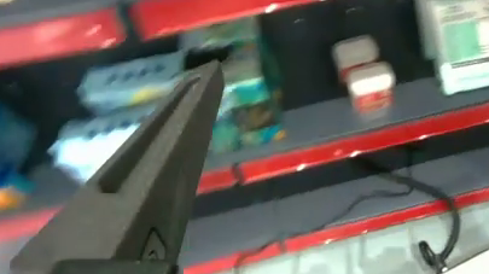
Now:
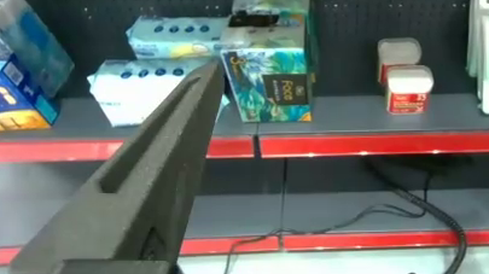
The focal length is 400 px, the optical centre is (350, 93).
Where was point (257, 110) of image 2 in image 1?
[231, 140]
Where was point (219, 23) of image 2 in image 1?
[173, 59]
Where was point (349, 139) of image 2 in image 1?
[325, 147]
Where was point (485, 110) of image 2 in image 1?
[448, 91]
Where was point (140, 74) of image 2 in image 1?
[106, 129]
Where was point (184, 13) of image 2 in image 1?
[135, 54]
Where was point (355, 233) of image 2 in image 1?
[351, 222]
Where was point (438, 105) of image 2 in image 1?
[403, 95]
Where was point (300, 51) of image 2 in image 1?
[259, 79]
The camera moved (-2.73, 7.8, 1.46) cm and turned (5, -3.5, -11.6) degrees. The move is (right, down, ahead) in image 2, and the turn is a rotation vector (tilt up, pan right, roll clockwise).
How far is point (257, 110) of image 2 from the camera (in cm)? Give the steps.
In image 1: (231, 140)
Lens distortion: small
Corrected for the turn = (231, 140) rotated by (-5, 3.5, 11.6) degrees = (245, 152)
Disparity in y = 152 - 110 = 42 px
Pixels from centre = 152 - 93 = 59 px
Depth = (focal length * move down - pixels from centre * move ahead) / disparity = (400 * 7.8 - 59 * 1.46) / 42 = (3120 - 86.14) / 42 = 3033.86 / 42 = 72.2 cm
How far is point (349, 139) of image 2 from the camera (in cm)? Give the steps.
In image 1: (325, 147)
Lens distortion: small
Corrected for the turn = (325, 147) rotated by (-5, 3.5, 11.6) degrees = (335, 179)
Disparity in y = 179 - 139 = 40 px
Pixels from centre = 179 - 93 = 86 px
Depth = (focal length * move down - pixels from centre * move ahead) / disparity = (400 * 7.8 - 86 * 1.46) / 40 = (3120 - 125.56) / 40 = 2994.44 / 40 = 74.9 cm
